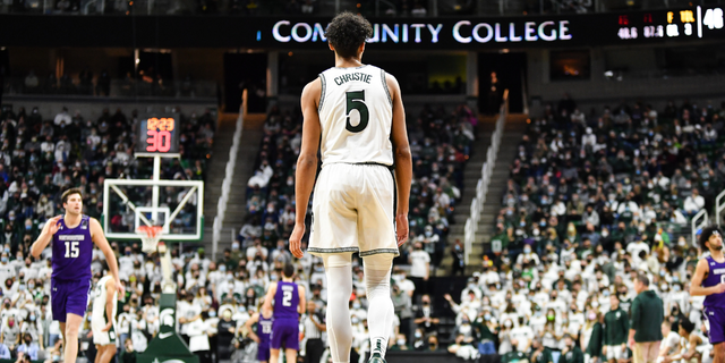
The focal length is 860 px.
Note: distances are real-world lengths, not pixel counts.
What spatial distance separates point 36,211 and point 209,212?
17.4ft

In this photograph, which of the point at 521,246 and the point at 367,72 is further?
the point at 521,246

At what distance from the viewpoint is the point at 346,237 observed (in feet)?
17.6

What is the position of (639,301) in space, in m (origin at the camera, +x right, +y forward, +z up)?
(4.04, 12.59, -1.74)

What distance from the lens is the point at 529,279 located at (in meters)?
19.0

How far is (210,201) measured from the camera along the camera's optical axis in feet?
90.6

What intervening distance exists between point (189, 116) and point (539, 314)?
16289 millimetres

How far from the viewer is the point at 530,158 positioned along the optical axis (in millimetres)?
26094

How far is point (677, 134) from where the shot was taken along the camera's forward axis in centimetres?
2591

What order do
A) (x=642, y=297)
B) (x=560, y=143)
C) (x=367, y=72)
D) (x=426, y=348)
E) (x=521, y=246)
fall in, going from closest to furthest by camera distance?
(x=367, y=72) < (x=642, y=297) < (x=426, y=348) < (x=521, y=246) < (x=560, y=143)

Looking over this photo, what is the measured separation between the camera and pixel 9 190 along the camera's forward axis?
24672mm

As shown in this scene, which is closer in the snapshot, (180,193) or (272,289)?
(272,289)

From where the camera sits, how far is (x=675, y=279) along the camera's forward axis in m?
17.8

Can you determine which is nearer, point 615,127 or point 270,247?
point 270,247

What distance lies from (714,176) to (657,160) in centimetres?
165

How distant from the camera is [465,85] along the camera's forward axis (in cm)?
3150

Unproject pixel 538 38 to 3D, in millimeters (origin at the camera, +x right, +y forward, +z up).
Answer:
(5397, 26453, 4391)

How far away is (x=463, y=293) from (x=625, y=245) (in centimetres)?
459

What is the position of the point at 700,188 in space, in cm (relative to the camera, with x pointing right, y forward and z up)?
(914, 2334, -20)

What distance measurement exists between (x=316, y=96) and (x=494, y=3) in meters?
23.9

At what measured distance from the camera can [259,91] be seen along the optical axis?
32.1 m

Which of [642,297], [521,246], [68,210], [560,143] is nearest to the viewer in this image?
[68,210]

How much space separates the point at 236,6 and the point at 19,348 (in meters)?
14.4
